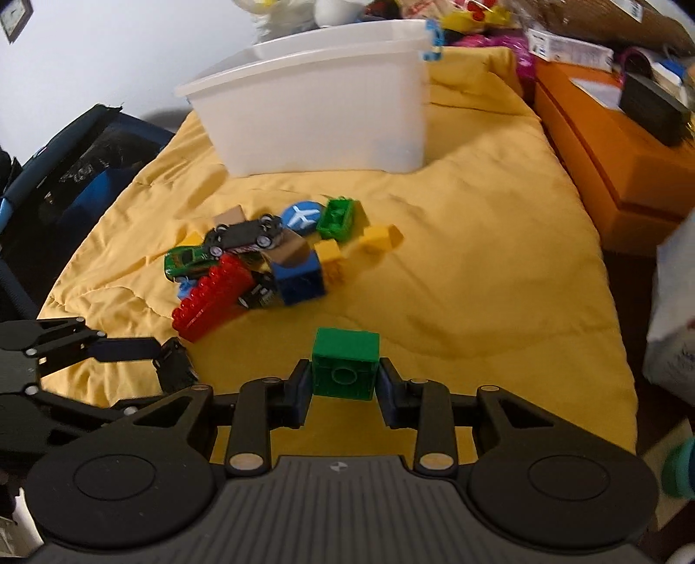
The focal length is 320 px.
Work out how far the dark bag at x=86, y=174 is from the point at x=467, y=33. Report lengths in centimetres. 118.1 cm
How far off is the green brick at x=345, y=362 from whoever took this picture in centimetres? 12.8 cm
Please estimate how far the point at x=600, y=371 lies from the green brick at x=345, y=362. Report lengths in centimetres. 15.9 cm
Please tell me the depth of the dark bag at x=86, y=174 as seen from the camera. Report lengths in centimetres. 80.0 cm
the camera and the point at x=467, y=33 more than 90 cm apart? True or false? false
